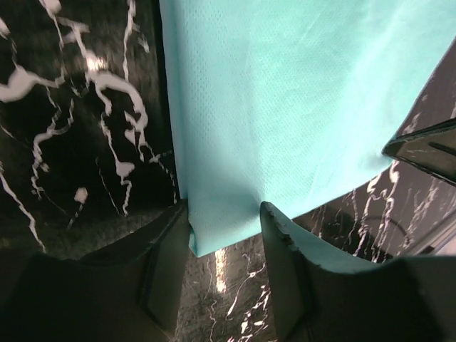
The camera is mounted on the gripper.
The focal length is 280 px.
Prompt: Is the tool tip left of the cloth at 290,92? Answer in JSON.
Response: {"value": true}

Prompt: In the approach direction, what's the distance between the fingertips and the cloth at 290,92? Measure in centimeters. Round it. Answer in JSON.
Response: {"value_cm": 6}

